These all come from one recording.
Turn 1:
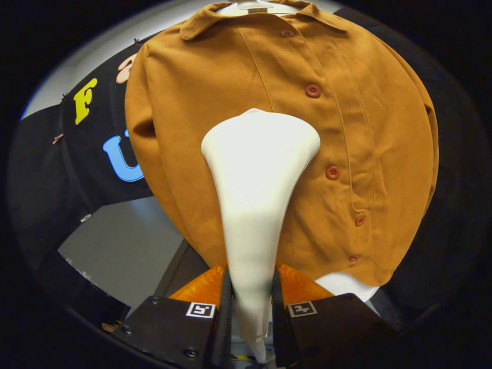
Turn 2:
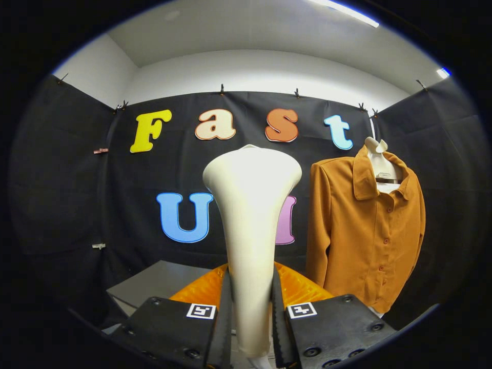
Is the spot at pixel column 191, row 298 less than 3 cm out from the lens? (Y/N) N
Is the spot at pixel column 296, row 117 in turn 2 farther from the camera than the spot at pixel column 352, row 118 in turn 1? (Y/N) Y
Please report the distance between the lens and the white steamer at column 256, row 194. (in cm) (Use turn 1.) about 11.3 cm
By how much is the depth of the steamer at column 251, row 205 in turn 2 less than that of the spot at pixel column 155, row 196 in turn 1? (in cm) 7.5 cm
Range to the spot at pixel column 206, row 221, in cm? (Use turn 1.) about 18.8 cm
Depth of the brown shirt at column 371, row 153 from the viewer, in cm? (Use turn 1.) about 14.4 cm
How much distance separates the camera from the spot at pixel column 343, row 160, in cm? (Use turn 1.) about 15.3 cm
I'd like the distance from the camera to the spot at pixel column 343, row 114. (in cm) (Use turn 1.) about 13.5 cm
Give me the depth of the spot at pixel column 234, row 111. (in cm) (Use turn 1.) about 15.2 cm
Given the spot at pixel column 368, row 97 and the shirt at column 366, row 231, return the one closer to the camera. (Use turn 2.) the shirt at column 366, row 231
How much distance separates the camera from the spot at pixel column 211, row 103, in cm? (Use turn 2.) about 95.5 cm
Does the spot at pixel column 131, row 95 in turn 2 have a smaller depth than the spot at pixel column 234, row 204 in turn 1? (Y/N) N
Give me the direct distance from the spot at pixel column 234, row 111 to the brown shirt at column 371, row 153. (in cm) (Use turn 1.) about 15.5 cm
